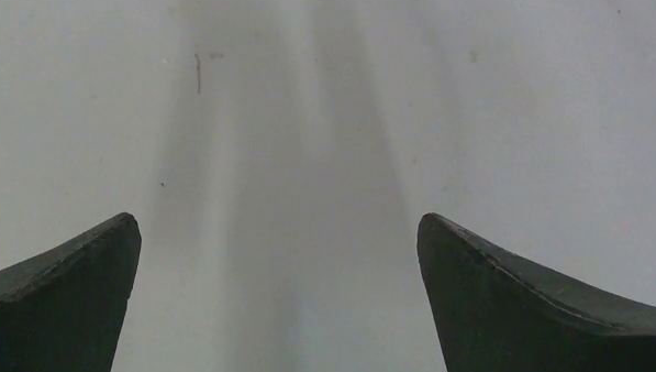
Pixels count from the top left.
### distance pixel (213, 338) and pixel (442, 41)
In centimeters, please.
Roughly 18.4 cm in a straight line.

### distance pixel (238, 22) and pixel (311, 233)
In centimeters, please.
Roughly 12.7 cm in a straight line.

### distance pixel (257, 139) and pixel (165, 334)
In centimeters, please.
Roughly 9.7 cm in a straight line.

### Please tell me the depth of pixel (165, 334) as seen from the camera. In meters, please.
Roughly 0.190 m from the viewpoint.

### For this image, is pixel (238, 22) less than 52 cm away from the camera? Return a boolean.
True

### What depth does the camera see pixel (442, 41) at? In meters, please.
It's about 0.252 m away.

